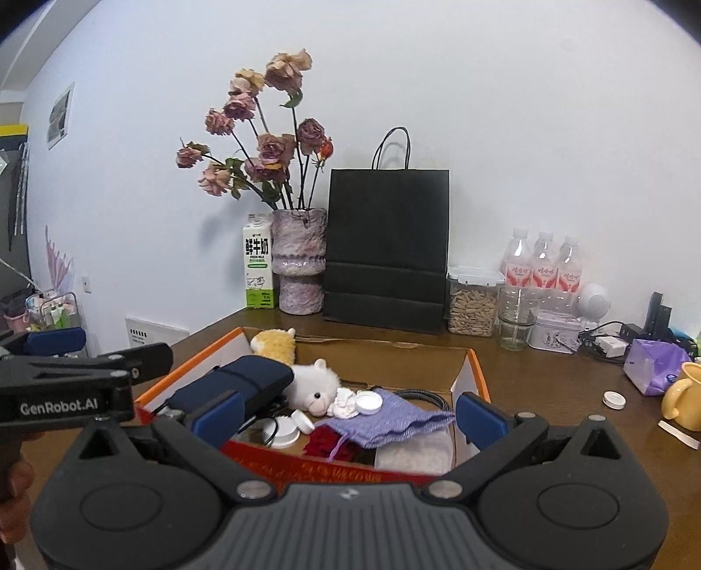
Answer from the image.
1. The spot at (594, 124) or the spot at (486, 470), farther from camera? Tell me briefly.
The spot at (594, 124), it's more distant.
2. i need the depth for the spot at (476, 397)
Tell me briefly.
It's about 0.12 metres away.
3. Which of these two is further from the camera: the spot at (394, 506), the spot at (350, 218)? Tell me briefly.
I think the spot at (350, 218).
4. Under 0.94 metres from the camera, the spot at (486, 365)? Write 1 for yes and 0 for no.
1
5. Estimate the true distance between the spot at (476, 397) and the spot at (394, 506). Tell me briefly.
~0.08 metres
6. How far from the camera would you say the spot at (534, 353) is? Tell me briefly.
The camera is 0.55 metres from the spot at (534, 353).
